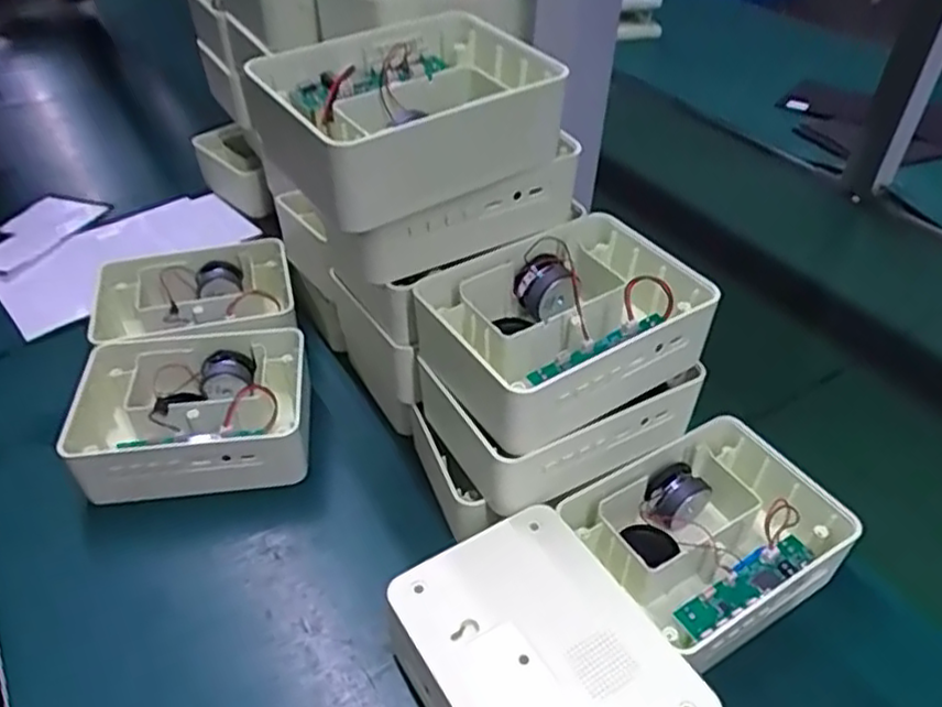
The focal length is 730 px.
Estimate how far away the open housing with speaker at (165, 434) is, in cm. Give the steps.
Edge pixels: (58, 437), (310, 412)
Actual size: about 17.1 cm
Apparent size = sqrt((310 - 58)^2 + (437 - 412)^2) = 253 px
Depth = focal length * actual size / apparent size = 730 * 17.1 / 253 = 49.3 cm
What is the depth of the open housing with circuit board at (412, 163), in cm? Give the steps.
Edge pixels: (262, 149), (568, 72)
Actual size: about 17.2 cm
Apparent size = sqrt((568 - 262)^2 + (149 - 72)^2) = 316 px
Depth = focal length * actual size / apparent size = 730 * 17.2 / 316 = 39.7 cm
